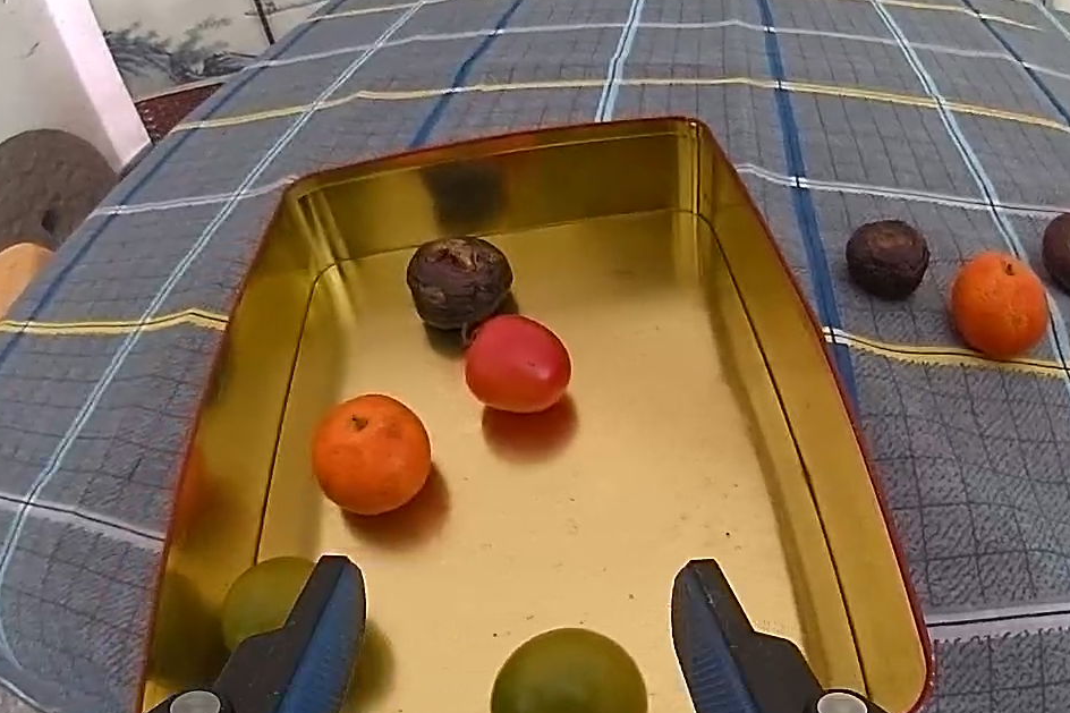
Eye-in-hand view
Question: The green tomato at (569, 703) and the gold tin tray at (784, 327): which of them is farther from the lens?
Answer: The gold tin tray

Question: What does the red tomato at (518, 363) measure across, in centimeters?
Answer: 3.4 centimeters

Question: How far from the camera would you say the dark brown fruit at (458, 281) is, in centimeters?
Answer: 25.2 centimeters

